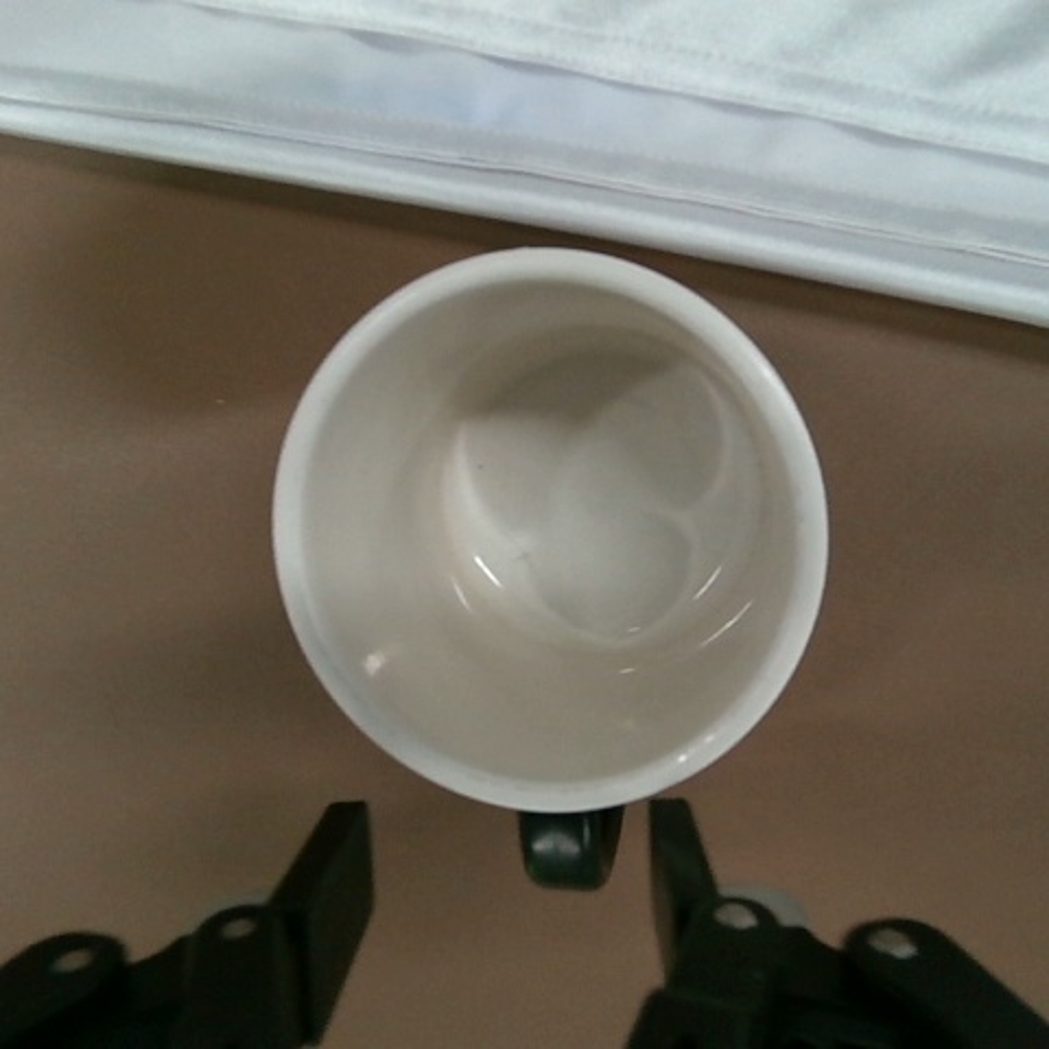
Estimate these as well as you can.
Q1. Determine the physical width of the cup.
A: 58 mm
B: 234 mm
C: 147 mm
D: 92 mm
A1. D

